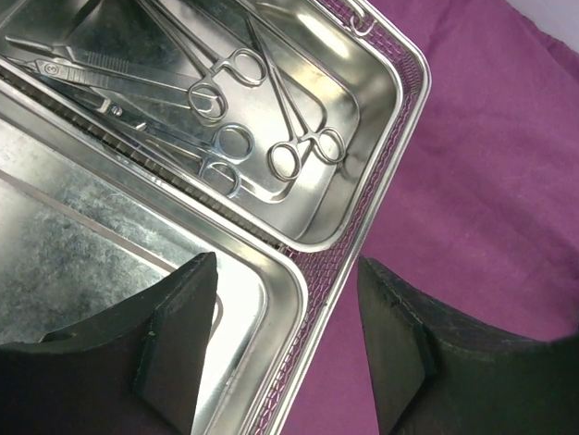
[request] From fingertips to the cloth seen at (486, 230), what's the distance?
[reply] about 29.7 cm
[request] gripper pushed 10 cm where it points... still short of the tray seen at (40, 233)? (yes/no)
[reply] no
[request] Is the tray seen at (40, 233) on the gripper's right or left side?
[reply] left
